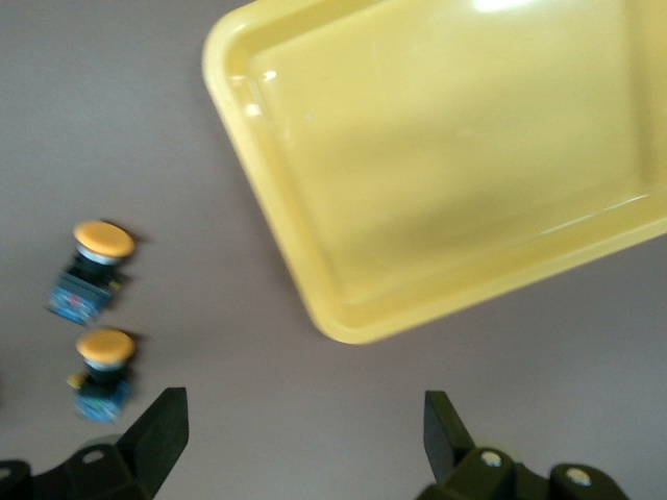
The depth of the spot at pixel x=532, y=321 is 37.5 centimetres.
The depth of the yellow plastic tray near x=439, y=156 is 32.2 centimetres.
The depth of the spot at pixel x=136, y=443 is 11.3 centimetres.
